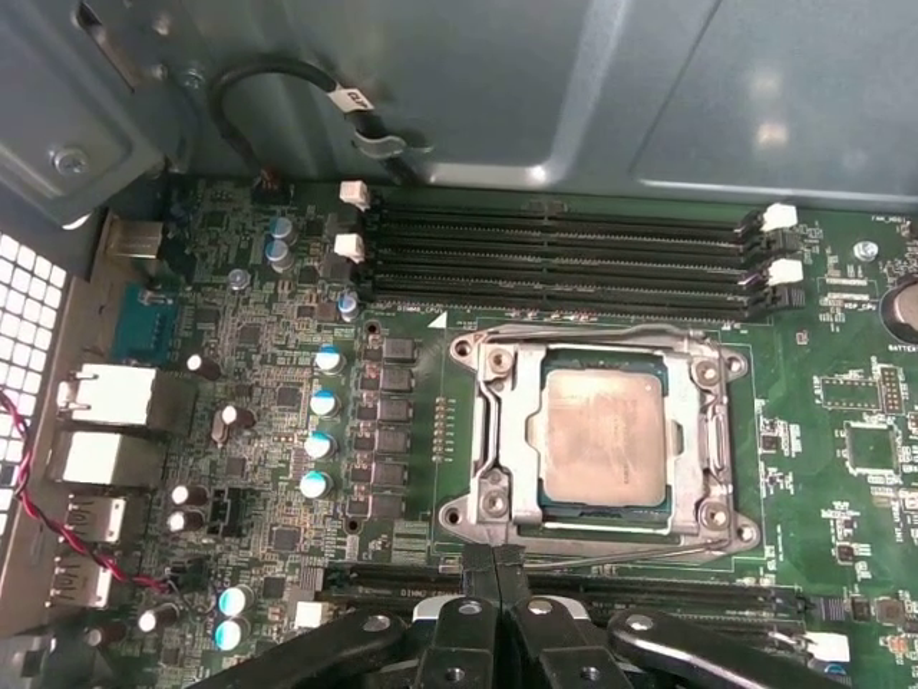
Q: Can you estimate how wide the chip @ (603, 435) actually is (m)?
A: It's about 0.044 m across.
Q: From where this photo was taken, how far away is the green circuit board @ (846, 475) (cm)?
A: It's roughly 18.7 cm from the lens.
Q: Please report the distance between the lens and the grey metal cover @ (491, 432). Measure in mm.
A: It's roughly 186 mm from the lens.
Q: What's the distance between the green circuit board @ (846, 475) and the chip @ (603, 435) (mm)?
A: roughly 84 mm
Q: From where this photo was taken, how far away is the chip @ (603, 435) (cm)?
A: Depth: 18.2 cm.
